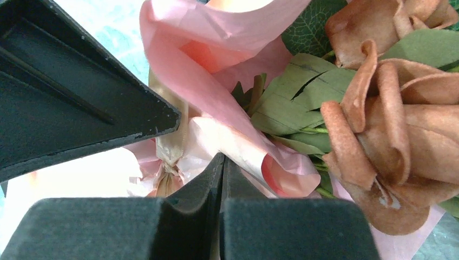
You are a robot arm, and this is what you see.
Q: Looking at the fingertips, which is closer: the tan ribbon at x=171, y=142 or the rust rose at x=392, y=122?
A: the tan ribbon
